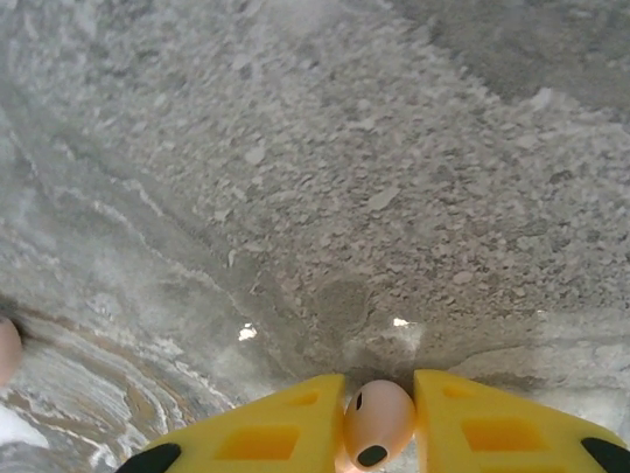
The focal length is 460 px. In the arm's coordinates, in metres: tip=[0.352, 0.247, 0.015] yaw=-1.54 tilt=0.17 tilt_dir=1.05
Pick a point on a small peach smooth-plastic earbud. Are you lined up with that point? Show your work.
Small peach smooth-plastic earbud: at (379, 415)
Spot straight below the gripper: (380, 392)
Error right in the image ≈ 0.001 m
Error up in the image ≈ 0.001 m
Image right, in the arm's axes = (cos(yaw), sin(yaw)) = (cos(-1.54), sin(-1.54)) = (0.031, -1.000)
Image up, in the arm's axes = (-sin(yaw), cos(yaw)) = (1.000, 0.031)
Move = error right · image right + error up · image up = 0.001 · (0.031, -1.000) + 0.001 · (1.000, 0.031) = (0.001, -0.001) m
Target = tip + move = (0.352, 0.247) + (0.001, -0.001) = (0.353, 0.246) m
Length of the move = √(0.001² + (-0.001)²) = 0.001 m
Lined up (within 0.02 m)? 0.001 < 0.02, so yes
